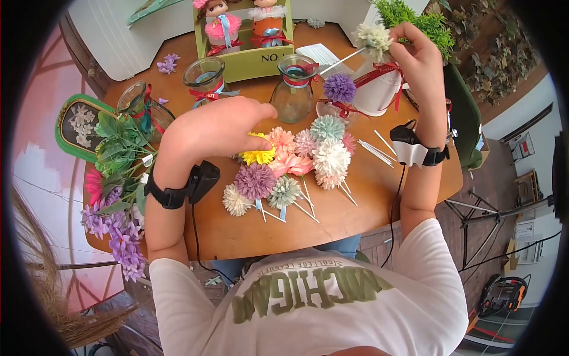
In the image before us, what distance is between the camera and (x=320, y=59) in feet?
1.423

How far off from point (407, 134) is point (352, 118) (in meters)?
0.186

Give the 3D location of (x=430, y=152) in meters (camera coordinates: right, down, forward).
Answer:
(0.199, -0.035, 0.201)

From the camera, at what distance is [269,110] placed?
0.231 meters

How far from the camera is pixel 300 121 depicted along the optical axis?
15.04 inches

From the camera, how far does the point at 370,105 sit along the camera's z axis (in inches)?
15.42

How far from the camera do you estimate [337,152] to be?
28.1cm

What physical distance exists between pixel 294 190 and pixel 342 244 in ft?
1.153

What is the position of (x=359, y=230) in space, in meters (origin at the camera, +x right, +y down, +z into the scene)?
(0.140, 0.109, 0.344)

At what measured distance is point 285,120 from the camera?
37.2 cm

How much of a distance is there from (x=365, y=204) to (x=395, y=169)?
4.83 inches

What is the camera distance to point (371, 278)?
216mm

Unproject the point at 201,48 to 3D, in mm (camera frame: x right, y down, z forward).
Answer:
(-193, -278, 283)

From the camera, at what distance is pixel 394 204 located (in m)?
0.345

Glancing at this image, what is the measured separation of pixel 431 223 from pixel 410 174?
0.324 ft

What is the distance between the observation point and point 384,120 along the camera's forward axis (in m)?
0.447

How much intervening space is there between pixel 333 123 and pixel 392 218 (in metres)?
0.240
